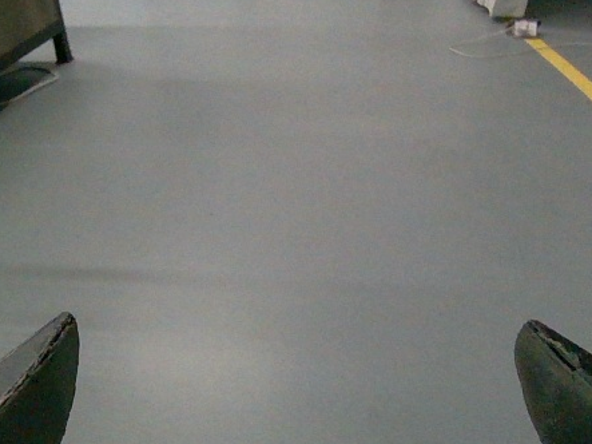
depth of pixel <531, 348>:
0.098 metres
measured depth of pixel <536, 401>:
0.096 metres
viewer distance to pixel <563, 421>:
0.089 metres
